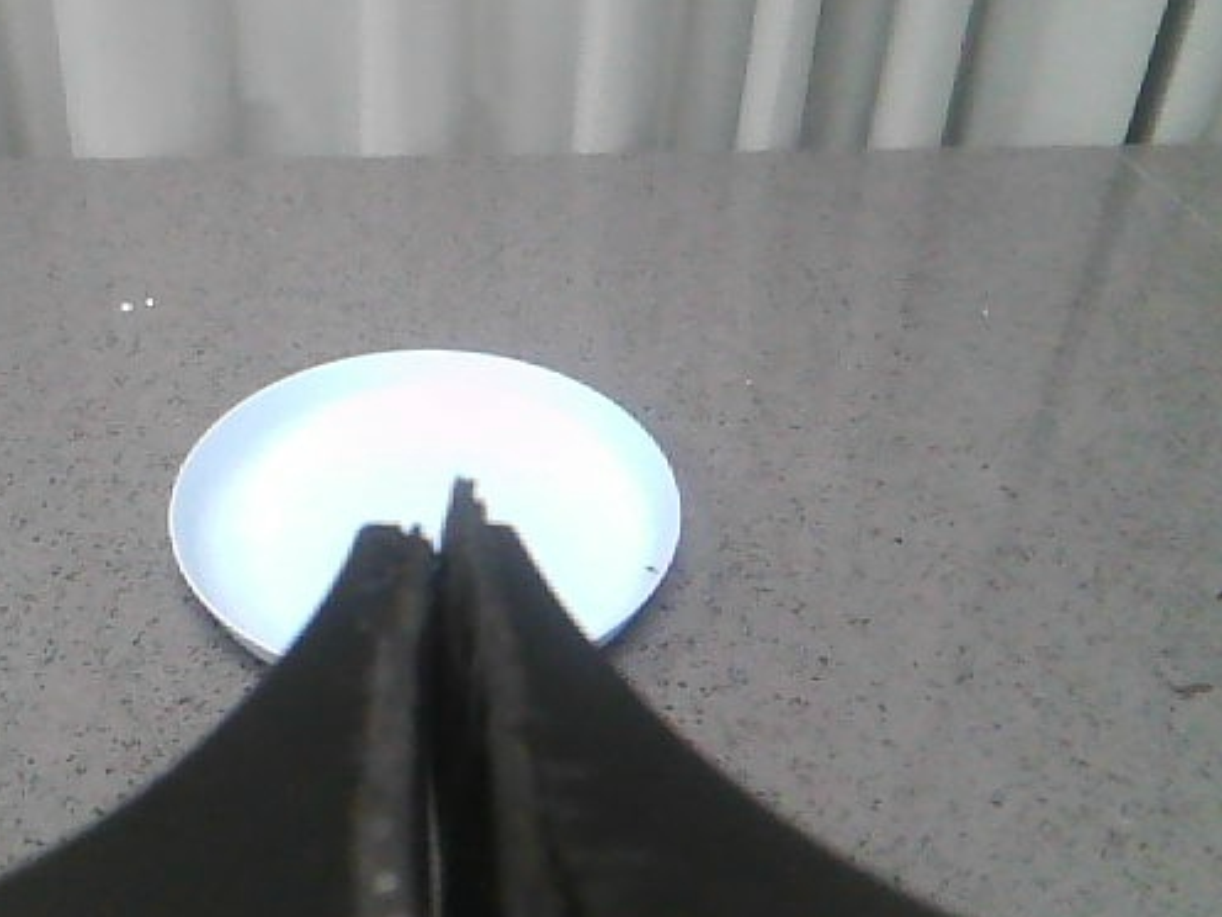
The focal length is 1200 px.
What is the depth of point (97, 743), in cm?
37.0
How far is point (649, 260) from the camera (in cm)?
62.7
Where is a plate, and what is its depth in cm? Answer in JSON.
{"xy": [360, 440], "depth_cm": 49.5}
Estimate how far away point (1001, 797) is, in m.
0.352
